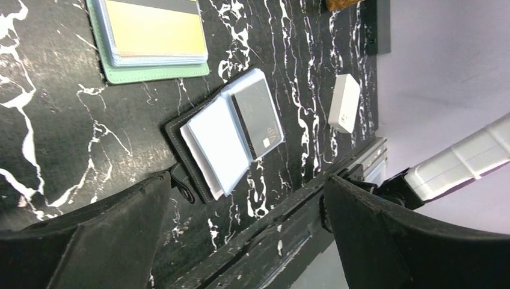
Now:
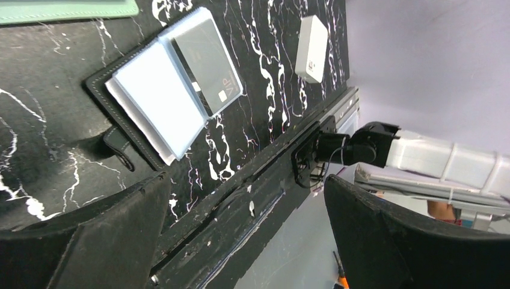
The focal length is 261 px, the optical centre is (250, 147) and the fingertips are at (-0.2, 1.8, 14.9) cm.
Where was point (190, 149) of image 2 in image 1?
[235, 186]
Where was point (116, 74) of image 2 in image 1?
[190, 122]
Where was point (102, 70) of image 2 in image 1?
[177, 118]
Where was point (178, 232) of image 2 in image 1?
[213, 262]
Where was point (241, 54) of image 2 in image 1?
[283, 106]
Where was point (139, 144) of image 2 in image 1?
[196, 179]
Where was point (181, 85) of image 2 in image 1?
[234, 131]
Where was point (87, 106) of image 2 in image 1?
[162, 145]
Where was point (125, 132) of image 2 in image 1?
[186, 168]
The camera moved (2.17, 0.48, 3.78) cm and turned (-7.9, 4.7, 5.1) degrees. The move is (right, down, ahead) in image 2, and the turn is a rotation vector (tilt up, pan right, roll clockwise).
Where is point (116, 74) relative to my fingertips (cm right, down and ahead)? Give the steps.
Same point in image 1: (190, 122)
Lens distortion: small
With the camera's turn undone = (190, 122) rotated by (7.9, -4.7, -5.1) degrees = (162, 91)
Shift in x = 162 - 116 = 46 px
Pixels from centre = 162 - 250 = -88 px
Depth = (focal length * move right - pixels from centre * move ahead) / shift = (261 * 2.17 - (-88) * 3.78) / 46 = (566.37 - (-332.64)) / 46 = 899.01 / 46 = 19.5 cm
Right of the camera = (x - centre x) * depth / focal length = (116 - 250) * 19.5 / 261 = -10.0 cm
Down from the camera = (y - centre y) * depth / focal length = (74 - 147) * 19.5 / 261 = -5.5 cm
Offset = (right, down, depth) - fingertips = (-10.0, -5.5, 19.5) - (-0.2, 1.8, 14.9) = (-9.8, -7.3, 4.6) cm
Is that point where the fingertips would close? no
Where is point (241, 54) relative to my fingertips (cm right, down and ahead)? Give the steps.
Same point in image 1: (283, 106)
Lens distortion: small
With the camera's turn undone = (283, 106) rotated by (7.9, -4.7, -5.1) degrees = (257, 67)
Shift in x = 257 - 241 = 16 px
Pixels from centre = 257 - 250 = 7 px
Depth = (focal length * move right - pixels from centre * move ahead) / shift = (261 * 2.17 - 7 * 3.78) / 16 = (566.37 - 26.46) / 16 = 539.91 / 16 = 33.7 cm
Right of the camera = (x - centre x) * depth / focal length = (241 - 250) * 33.7 / 261 = -1.2 cm
Down from the camera = (y - centre y) * depth / focal length = (54 - 147) * 33.7 / 261 = -12.0 cm
Offset = (right, down, depth) - fingertips = (-1.2, -12.0, 33.7) - (-0.2, 1.8, 14.9) = (-1.0, -13.8, 18.8) cm
Is that point where the fingertips would close? no
